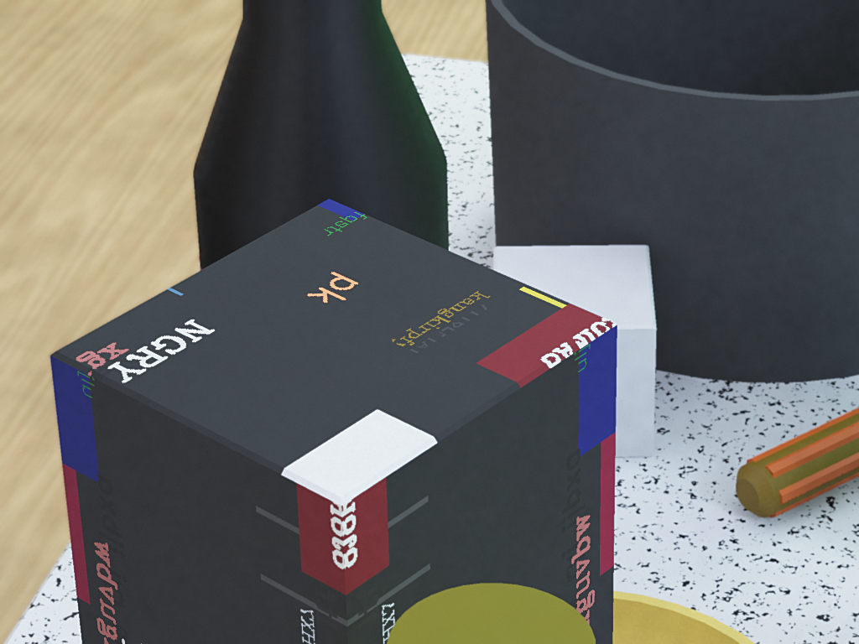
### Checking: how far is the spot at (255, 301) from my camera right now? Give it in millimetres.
Roughly 489 millimetres.

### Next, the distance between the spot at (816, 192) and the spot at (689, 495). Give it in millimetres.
Roughly 93 millimetres.

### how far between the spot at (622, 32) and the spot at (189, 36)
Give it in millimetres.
Roughly 1568 millimetres.

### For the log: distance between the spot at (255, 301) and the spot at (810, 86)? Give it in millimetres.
Roughly 505 millimetres.

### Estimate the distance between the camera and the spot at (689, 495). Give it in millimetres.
Roughly 790 millimetres.

